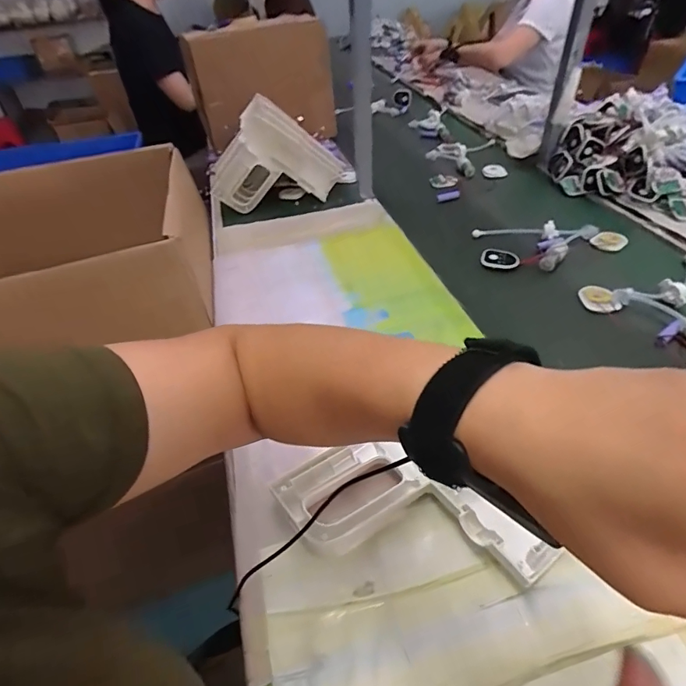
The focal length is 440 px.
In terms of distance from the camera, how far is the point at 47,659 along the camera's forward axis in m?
0.180

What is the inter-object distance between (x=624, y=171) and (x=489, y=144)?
355 mm

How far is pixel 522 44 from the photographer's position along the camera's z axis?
4.792ft

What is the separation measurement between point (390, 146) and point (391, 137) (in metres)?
0.081

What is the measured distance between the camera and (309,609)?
1.170 feet

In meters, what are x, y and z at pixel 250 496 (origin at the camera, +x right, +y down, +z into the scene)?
(-0.092, 0.154, 0.436)

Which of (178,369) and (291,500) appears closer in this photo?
(178,369)

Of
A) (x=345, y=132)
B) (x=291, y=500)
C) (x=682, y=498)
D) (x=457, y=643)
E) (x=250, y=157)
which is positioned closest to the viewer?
(x=682, y=498)

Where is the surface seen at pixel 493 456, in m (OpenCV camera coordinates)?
(0.053, 0.040, 0.155)

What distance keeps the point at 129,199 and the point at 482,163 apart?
791 mm

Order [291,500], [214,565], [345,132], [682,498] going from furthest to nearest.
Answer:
[345,132] → [214,565] → [291,500] → [682,498]

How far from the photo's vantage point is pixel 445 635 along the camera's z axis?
0.338m

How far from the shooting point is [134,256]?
53.8cm

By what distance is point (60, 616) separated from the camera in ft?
0.643

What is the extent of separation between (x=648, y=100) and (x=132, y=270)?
1.051m

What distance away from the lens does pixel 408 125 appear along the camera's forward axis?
1.262 meters

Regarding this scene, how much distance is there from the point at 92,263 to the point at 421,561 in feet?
1.608

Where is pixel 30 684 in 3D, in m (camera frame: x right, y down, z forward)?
(-0.122, 0.133, 0.170)

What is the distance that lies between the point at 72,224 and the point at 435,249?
76.8 centimetres

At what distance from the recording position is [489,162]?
1.031m

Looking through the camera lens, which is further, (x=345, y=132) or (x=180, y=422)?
(x=345, y=132)

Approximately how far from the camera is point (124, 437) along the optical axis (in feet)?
0.723

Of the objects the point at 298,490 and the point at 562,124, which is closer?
the point at 298,490
